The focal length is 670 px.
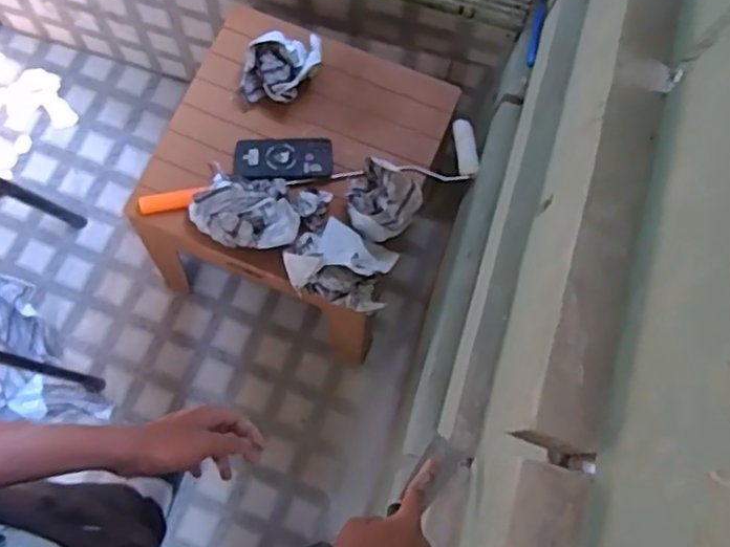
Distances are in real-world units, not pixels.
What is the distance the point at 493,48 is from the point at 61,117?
1094 millimetres

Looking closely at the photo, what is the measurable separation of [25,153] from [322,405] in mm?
946

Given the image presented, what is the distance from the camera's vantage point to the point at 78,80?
171.6 cm

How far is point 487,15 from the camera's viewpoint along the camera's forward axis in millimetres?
1200

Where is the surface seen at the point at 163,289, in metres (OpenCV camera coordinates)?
(-0.484, 0.039, 1.580)

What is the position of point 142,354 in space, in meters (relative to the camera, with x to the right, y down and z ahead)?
(-0.515, 0.187, 1.523)

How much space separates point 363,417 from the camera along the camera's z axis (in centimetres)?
152.1

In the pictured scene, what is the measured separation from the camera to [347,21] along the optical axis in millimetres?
1315

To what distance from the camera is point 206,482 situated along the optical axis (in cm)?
148.4

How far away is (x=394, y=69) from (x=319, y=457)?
0.85 metres

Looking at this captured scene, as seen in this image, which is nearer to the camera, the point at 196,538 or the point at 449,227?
the point at 196,538

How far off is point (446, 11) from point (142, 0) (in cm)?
67.9

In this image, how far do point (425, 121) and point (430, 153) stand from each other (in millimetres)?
60

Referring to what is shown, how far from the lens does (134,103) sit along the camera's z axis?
67.34 inches

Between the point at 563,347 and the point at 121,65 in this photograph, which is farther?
the point at 121,65

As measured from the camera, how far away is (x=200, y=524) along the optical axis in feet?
4.73

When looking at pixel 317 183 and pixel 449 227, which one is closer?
pixel 317 183

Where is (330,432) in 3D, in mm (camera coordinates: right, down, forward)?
(-81, 361, 1524)

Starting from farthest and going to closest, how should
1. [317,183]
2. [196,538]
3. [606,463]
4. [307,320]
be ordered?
[307,320]
[196,538]
[317,183]
[606,463]

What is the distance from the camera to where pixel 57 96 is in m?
1.68

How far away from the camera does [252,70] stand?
1186 millimetres

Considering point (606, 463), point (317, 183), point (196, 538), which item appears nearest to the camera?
point (606, 463)

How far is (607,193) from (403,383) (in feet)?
3.58
